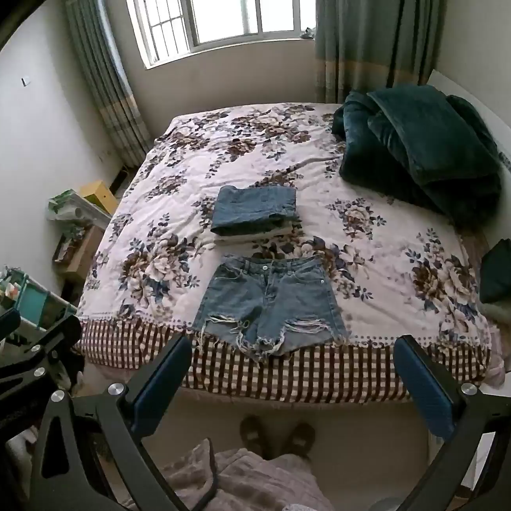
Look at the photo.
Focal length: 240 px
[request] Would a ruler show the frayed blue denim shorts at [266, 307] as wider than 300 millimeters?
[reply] yep
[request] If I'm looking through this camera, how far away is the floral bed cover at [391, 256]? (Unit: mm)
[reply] 826
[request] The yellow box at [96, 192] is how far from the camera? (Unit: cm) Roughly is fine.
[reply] 134
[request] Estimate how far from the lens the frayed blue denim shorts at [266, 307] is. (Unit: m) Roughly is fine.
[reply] 0.73
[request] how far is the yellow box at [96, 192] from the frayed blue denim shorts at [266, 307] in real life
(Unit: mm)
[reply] 1680
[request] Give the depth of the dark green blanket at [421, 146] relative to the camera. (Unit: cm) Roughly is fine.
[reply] 76
